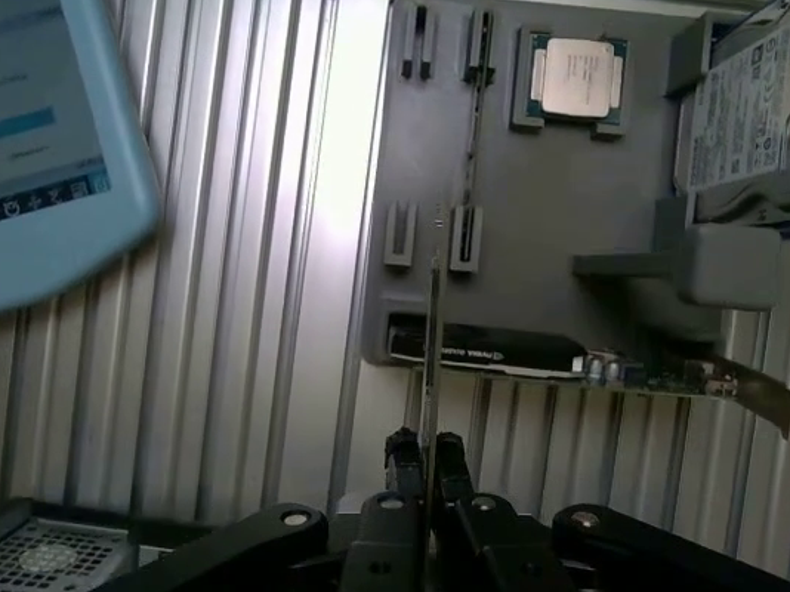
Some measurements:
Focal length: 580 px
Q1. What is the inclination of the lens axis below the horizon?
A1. 87 deg

